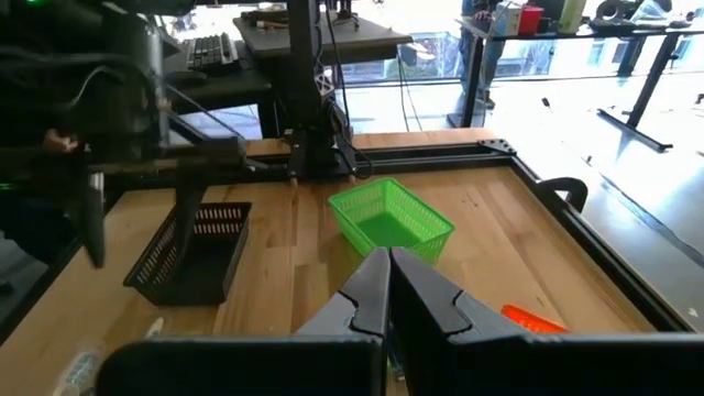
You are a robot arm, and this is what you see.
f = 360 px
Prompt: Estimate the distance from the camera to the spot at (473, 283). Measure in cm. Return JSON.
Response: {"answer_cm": 45.0}

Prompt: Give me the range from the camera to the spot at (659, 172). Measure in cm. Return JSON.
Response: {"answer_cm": 234.1}

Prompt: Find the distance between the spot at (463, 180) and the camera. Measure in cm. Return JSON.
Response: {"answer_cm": 65.0}

